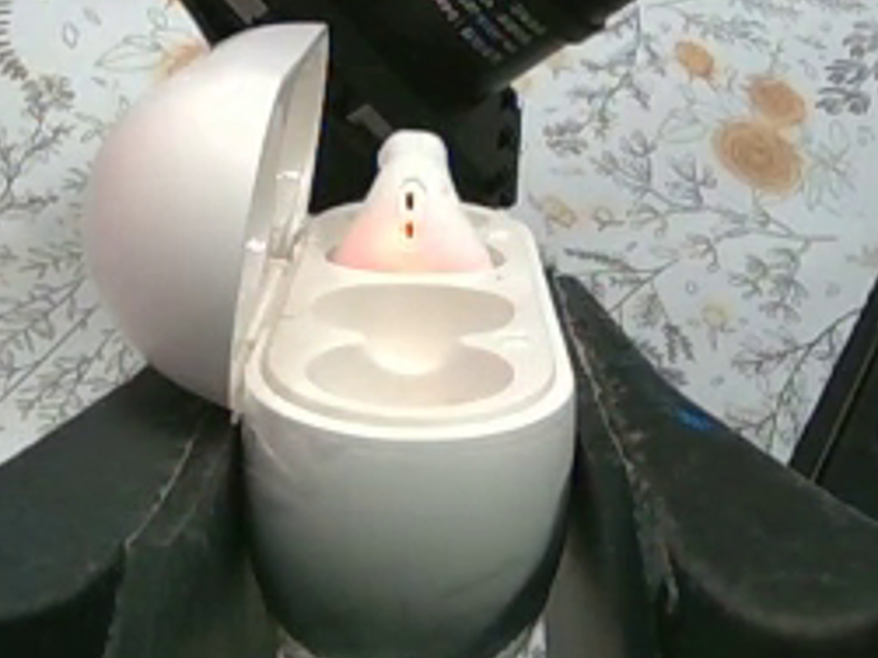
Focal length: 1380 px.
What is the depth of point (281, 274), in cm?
11.6
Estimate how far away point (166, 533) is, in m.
0.079
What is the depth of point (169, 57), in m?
0.498
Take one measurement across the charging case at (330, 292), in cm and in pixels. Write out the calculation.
Actual size ≈ 5.1 cm
Edge pixels: (203, 58), (516, 632)
Size in the image = √((516 − 203)² + (632 − 58)²) = 654 px
